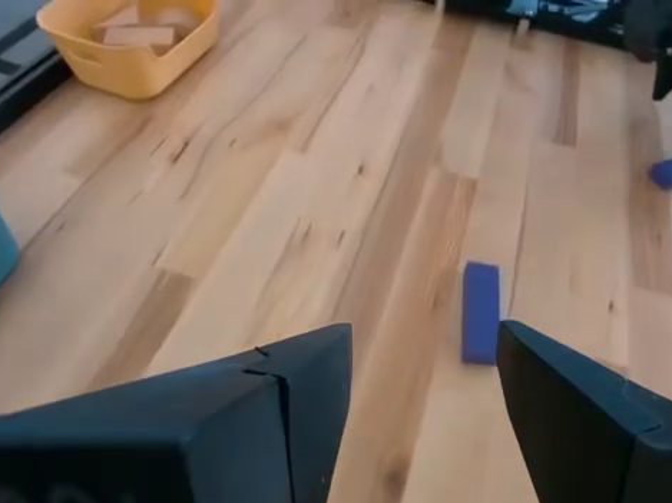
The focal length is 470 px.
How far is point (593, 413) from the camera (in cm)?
6.5
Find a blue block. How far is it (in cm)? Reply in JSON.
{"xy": [480, 274], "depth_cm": 34.6}
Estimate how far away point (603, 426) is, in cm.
6.3
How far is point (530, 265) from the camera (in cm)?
37.3
